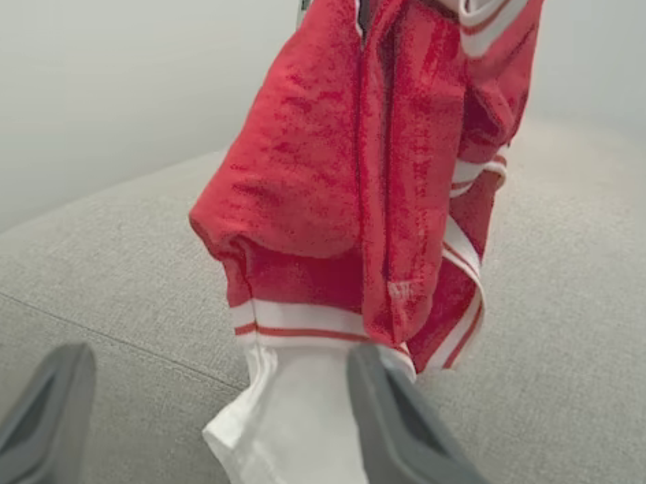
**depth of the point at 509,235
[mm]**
Roughly 559 millimetres.

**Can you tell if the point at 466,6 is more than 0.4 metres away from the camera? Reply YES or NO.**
NO

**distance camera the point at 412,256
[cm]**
24.9 centimetres.

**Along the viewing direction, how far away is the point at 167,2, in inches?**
I'd estimate 42.0 inches.

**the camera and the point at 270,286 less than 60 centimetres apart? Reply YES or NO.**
YES

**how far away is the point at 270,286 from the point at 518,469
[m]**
0.168 metres

